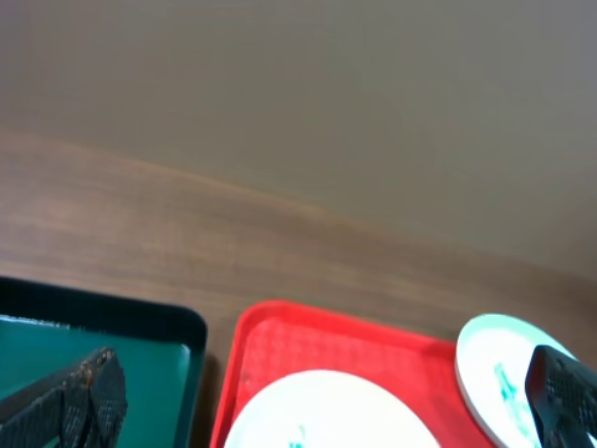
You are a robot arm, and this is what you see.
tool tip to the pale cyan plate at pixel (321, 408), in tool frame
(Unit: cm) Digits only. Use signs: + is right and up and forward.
-0.4, -21.8, 16.7
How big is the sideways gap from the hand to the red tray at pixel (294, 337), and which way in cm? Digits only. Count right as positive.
-3.3
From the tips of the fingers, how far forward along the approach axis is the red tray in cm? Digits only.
24.1
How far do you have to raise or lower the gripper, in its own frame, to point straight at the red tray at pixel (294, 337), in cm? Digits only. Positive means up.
-20.6
